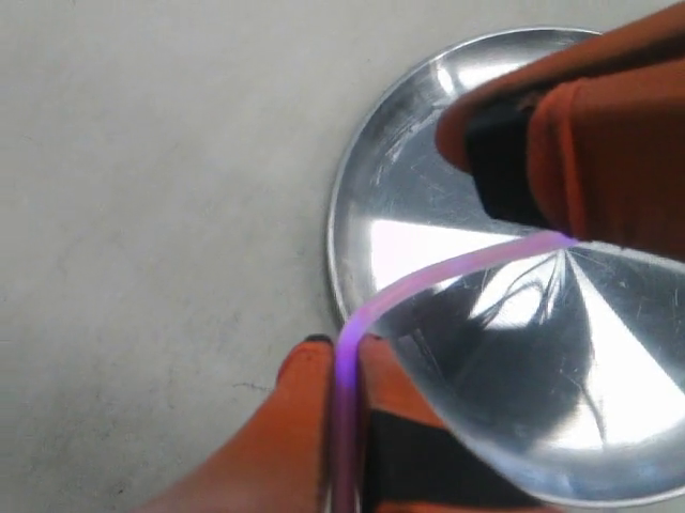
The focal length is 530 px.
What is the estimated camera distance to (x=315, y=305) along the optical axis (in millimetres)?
285

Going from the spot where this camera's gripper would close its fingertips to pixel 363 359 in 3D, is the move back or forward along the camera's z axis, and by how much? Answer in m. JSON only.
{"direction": "back", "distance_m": 0.018}

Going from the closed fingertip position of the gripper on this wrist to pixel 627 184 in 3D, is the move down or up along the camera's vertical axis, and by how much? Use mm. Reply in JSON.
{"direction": "up", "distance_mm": 39}

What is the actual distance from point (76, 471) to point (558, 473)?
0.773 ft

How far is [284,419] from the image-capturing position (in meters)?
0.081

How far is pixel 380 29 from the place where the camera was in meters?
0.335

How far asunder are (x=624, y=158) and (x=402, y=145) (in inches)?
9.27

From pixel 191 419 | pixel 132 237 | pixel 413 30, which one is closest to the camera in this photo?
pixel 191 419

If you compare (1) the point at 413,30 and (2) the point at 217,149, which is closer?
(2) the point at 217,149

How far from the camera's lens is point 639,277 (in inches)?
11.55

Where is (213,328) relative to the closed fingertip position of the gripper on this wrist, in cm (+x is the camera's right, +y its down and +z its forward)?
(-7.0, 1.9, 16.0)

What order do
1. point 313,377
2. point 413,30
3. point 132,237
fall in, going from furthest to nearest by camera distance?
point 413,30 > point 132,237 > point 313,377

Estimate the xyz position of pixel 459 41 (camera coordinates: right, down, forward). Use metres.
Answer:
(0.074, -0.121, 0.334)

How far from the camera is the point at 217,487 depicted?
0.063 meters

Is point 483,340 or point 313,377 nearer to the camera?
point 313,377

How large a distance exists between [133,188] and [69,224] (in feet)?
0.129

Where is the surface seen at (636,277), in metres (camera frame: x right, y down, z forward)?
(0.163, 0.025, 0.293)

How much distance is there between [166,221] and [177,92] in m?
0.082

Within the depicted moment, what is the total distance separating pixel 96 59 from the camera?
32.5 centimetres

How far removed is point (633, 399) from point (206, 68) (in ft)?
0.995

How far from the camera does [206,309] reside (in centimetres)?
28.3

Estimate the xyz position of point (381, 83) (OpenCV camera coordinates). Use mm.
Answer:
(25, -91, 324)

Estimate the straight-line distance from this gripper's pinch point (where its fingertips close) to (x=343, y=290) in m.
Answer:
0.161

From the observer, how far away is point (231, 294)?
285 millimetres

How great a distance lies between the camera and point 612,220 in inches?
3.45

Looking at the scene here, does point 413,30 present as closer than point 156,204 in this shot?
No

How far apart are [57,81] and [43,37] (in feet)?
0.110
